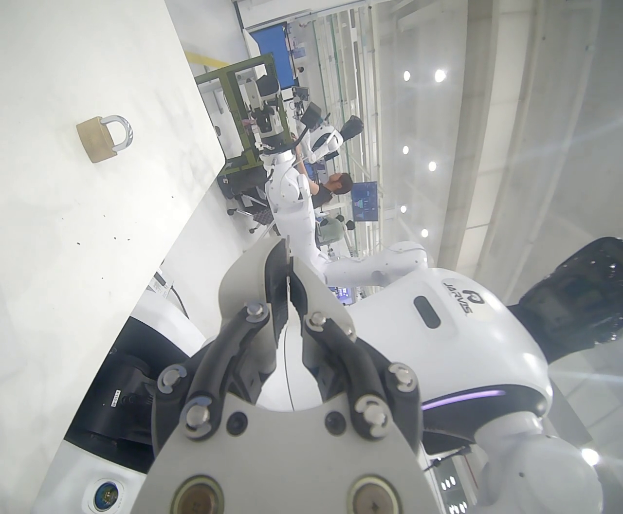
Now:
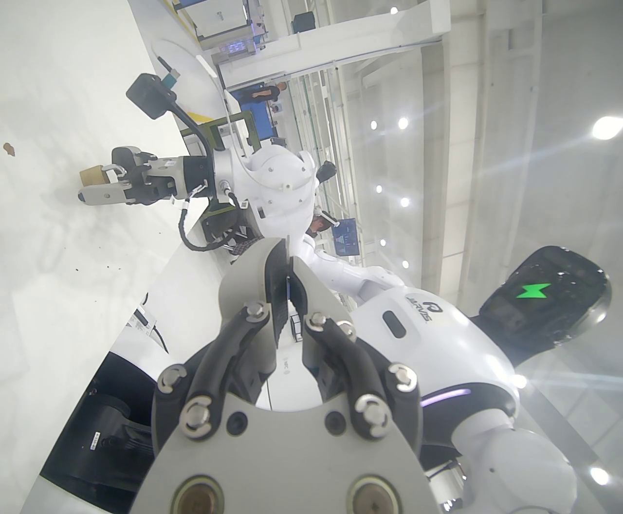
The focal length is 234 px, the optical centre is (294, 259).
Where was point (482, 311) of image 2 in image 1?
[523, 301]
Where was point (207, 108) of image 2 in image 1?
[223, 51]
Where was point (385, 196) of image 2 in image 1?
[411, 158]
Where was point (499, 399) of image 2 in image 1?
[532, 401]
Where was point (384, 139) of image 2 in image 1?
[417, 94]
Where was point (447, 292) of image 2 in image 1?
[464, 265]
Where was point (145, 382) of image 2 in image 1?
[162, 343]
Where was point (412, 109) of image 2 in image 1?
[452, 60]
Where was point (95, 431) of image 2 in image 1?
[115, 388]
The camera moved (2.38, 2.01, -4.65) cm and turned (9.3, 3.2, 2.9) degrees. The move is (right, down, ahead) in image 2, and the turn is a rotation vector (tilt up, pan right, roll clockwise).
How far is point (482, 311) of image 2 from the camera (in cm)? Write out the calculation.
Match in image 1: (523, 301)
Lens distortion: too large to triangulate
Estimated depth ≈ 50.7 cm
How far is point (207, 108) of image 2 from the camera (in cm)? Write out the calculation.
Match in image 1: (223, 51)
Lens distortion: too large to triangulate
Estimated depth ≈ 357.8 cm
